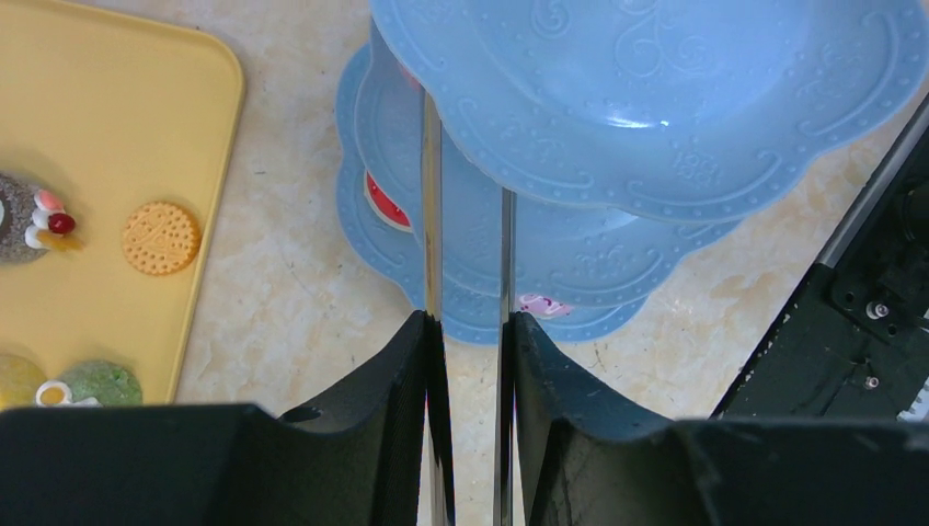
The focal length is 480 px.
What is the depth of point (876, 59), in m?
0.127
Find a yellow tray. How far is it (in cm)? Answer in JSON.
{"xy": [124, 84], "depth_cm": 31.8}
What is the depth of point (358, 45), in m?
0.337
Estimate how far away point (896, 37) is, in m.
0.126
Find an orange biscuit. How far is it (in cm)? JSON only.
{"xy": [162, 238], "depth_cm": 30.5}
